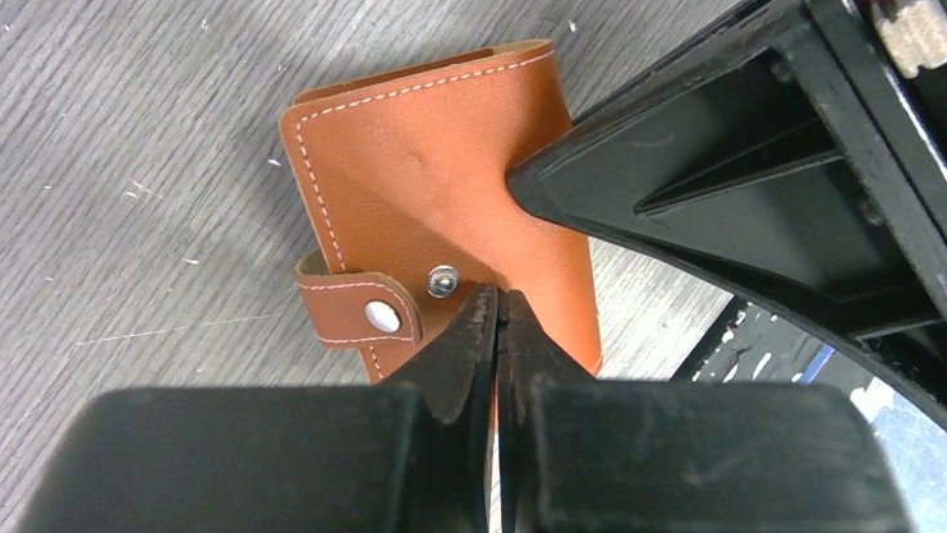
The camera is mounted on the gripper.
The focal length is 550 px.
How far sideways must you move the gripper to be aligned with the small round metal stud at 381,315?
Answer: Close to 26 mm to the left.
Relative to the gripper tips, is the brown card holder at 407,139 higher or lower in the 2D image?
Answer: In the 2D image, the brown card holder at 407,139 appears higher than the gripper tips.
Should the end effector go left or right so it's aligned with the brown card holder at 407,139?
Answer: Easy: left.
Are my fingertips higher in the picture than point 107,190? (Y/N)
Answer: N.
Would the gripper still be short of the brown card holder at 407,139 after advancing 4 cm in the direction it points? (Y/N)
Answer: N
